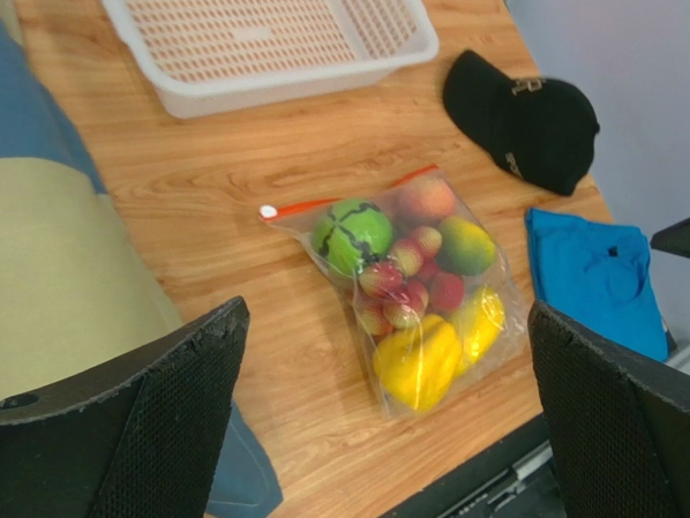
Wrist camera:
Which way should I push the black cap at <520, 120> to get it farther from the green ball: left or right, from the camera's view? Return JSON.
=> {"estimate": "right"}
If you stood behind the lens, would the green ball be on your right compared to the black cap at <520, 120>? Return JSON.
=> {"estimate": "no"}
